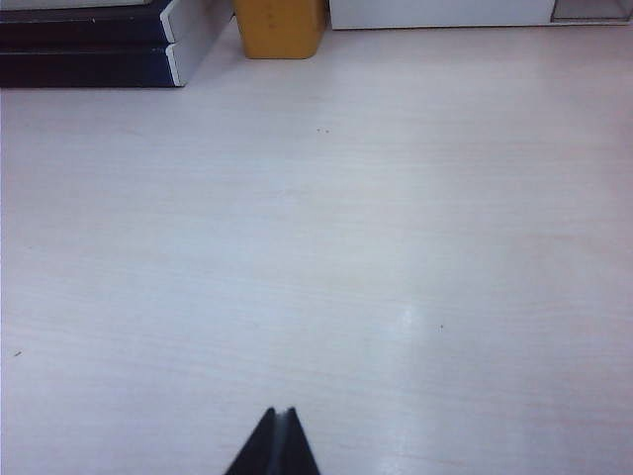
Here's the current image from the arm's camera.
Please verify whether the lens is less than 140 millimetres from the surface at (595, 311).
No
How far away from the viewer does the surface at (5, 396) sit in mm?
Roughly 187 millimetres from the viewpoint.
distance the surface at (595, 311) and the surface at (189, 342)
(Unit: mm)
Just about 172 millimetres.
How far is the surface at (480, 426) from me, looking through this camera in mm?
Roughly 162 millimetres.
For the log: distance between the surface at (5, 396) and the surface at (365, 393) in mm?
It's about 149 millimetres.
Camera-to-surface at (365, 393) range in mm?
The camera is 173 millimetres from the surface at (365, 393).
